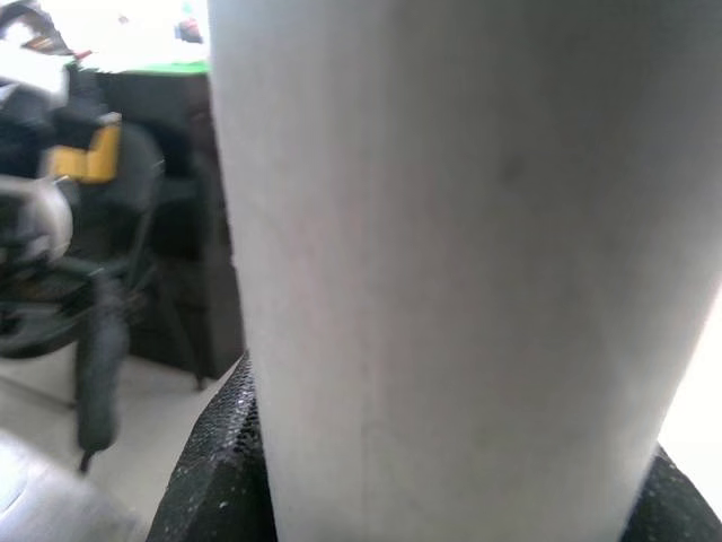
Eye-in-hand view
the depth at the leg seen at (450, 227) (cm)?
4.4
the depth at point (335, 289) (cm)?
4.9
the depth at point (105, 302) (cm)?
20.9
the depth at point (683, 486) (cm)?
6.1
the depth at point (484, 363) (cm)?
5.0
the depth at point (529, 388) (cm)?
5.1
